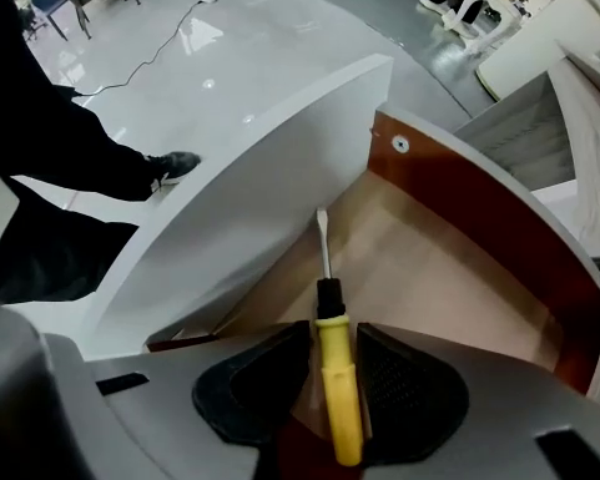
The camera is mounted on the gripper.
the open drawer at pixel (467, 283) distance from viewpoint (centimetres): 9.2
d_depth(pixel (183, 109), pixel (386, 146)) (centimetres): 53.4
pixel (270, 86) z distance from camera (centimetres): 66.6
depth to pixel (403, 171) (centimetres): 10.8
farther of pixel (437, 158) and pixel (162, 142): pixel (162, 142)
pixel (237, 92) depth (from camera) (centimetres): 65.5
